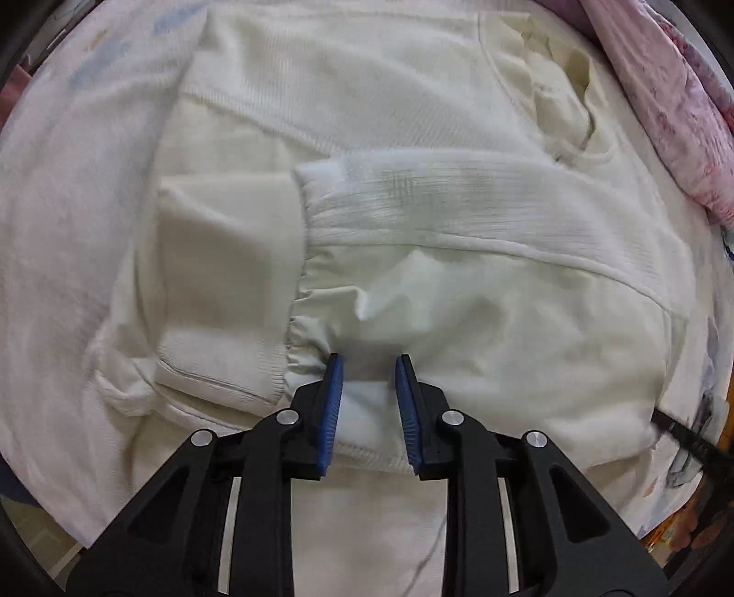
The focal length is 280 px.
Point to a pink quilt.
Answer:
(679,92)

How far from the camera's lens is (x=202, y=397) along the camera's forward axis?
101mm

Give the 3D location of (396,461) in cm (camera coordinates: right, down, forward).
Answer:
(1.2, 7.0, 10.4)

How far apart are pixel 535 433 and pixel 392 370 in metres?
0.061

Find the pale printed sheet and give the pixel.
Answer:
(60,207)

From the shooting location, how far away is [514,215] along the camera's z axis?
0.106 meters

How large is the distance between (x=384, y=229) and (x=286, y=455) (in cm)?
8.4

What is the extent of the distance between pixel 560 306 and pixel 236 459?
0.461 ft

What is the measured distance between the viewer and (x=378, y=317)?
0.103 metres

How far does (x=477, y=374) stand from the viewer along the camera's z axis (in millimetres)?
108

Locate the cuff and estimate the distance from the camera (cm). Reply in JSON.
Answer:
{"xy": [230, 276], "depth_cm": 10.2}

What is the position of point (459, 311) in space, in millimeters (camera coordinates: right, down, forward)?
(36, 6, 107)

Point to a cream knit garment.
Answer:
(413,115)

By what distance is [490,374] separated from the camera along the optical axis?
10.8cm

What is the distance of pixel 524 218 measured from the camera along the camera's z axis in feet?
0.349

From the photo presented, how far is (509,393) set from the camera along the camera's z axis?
0.107 metres

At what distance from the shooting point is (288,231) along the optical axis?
3.99 inches

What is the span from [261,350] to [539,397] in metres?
0.125
